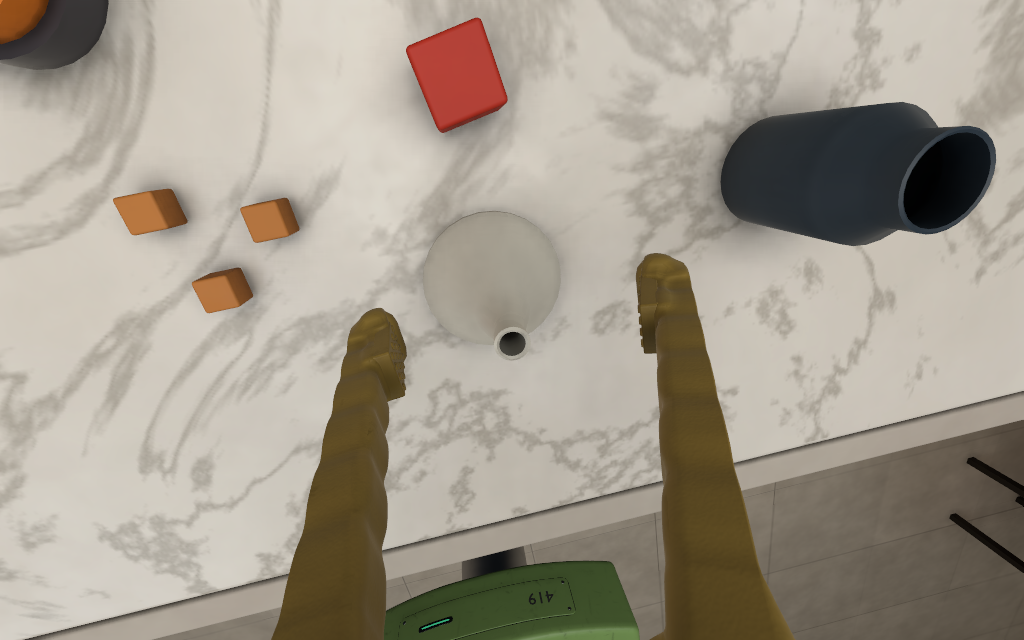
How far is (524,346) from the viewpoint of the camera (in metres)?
0.228

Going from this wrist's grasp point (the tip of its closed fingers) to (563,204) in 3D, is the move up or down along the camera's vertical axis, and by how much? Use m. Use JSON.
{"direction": "up", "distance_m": 0.084}

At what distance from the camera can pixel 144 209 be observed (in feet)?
0.865

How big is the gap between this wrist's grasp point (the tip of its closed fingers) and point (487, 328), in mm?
76

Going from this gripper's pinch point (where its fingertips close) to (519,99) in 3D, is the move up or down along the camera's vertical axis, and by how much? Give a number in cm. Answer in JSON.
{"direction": "up", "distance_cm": 14.8}

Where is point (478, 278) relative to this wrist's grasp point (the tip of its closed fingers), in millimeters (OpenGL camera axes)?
(-23, 22, -98)

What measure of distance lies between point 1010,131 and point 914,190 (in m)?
0.201

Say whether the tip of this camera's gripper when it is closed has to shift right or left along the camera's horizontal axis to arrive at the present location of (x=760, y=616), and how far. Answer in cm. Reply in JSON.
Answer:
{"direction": "right", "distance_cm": 2.8}

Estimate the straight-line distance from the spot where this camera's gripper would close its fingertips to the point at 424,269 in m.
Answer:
0.165

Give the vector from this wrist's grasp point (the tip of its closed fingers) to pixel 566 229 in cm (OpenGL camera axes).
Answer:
(4.1, 6.6, -15.5)

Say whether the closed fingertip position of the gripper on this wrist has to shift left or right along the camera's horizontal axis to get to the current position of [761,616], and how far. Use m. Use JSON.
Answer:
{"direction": "right", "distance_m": 0.028}

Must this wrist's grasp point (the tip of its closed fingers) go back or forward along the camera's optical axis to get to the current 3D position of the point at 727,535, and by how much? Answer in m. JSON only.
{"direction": "back", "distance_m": 0.114}

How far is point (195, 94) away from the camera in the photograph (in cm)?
26.5

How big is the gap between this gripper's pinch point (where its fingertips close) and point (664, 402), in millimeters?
91

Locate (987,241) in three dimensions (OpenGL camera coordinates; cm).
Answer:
(43.6, 7.2, -38.3)

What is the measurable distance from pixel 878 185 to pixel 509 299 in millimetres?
204

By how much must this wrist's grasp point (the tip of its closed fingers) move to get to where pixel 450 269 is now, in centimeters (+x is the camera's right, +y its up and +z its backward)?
(-4.5, 3.1, -11.9)

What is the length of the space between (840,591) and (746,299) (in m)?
2.779

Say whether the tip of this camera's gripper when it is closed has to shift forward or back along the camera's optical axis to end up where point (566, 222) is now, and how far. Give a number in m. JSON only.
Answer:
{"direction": "forward", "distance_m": 0.153}

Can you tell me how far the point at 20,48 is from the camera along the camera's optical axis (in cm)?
22.4
